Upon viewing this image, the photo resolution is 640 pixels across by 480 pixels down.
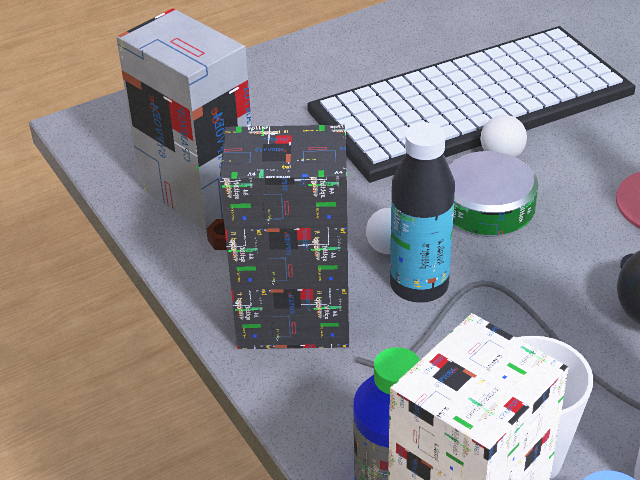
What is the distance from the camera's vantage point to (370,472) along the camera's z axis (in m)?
0.795

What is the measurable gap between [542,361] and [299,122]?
0.560 m

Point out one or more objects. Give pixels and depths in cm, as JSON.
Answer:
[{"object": "box", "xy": [183, 108], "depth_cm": 96.9}, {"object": "keyboard", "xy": [471, 97], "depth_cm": 116.3}]

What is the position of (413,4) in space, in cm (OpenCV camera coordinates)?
(10.5, -26.5, 133.4)

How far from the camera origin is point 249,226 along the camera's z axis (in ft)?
2.800

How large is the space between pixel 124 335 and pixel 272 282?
109.8cm

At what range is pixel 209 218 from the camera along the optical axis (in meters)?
1.041

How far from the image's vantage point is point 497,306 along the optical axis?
3.175ft

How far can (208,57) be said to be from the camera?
0.960 metres

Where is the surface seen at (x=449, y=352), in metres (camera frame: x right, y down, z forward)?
(0.073, 0.063, 0.667)

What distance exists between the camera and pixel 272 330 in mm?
924

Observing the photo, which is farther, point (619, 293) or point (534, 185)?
point (534, 185)

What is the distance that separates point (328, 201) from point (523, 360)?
22.8cm

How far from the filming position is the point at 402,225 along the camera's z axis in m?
0.927

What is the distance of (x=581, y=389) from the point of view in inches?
31.71

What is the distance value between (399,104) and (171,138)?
257mm

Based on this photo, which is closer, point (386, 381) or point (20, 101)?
point (386, 381)

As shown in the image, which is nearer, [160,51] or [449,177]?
[449,177]
